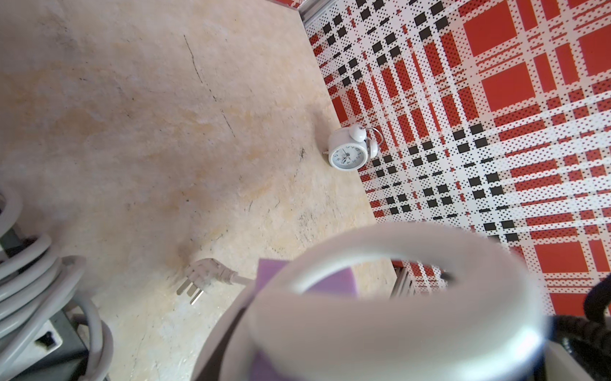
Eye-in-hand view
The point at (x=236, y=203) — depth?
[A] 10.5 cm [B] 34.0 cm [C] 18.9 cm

B

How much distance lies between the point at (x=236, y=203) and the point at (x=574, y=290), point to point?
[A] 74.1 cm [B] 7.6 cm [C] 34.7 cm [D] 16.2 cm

A

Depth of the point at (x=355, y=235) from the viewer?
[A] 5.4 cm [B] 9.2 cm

B

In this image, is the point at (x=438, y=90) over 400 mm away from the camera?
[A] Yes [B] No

A

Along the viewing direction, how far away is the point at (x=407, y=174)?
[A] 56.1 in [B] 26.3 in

B

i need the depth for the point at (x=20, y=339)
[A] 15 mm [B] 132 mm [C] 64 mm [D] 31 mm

B

